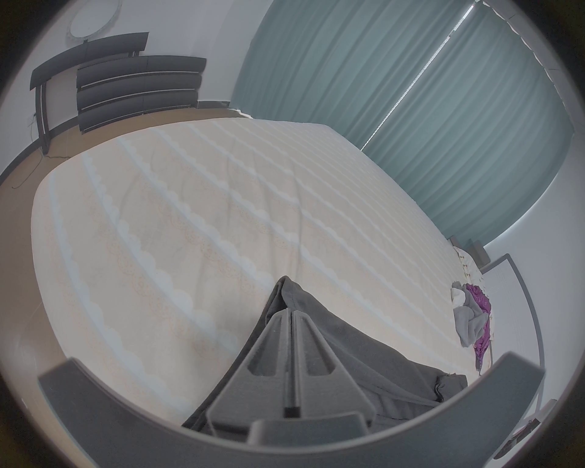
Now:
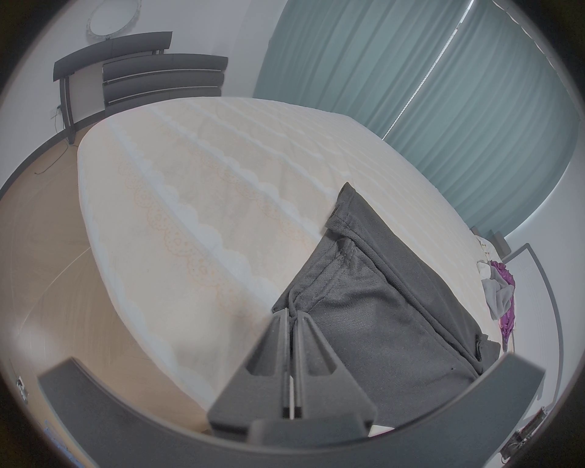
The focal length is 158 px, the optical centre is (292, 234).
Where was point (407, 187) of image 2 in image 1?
[379, 219]
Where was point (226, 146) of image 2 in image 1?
[146, 228]
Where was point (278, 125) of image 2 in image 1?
[225, 165]
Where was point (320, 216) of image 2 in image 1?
[240, 323]
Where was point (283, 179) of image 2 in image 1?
[203, 275]
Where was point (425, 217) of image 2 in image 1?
[393, 259]
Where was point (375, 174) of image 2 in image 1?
[338, 217]
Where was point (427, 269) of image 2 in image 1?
[376, 343]
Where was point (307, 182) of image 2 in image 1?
[234, 271]
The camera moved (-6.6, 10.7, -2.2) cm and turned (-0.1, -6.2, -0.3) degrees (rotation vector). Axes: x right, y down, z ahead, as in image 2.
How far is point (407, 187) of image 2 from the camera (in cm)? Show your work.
In image 1: (379, 219)
Lens distortion: too large to triangulate
Depth: about 42.9 cm
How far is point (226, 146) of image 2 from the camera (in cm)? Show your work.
In image 1: (146, 228)
Lens distortion: too large to triangulate
Depth: about 18.1 cm
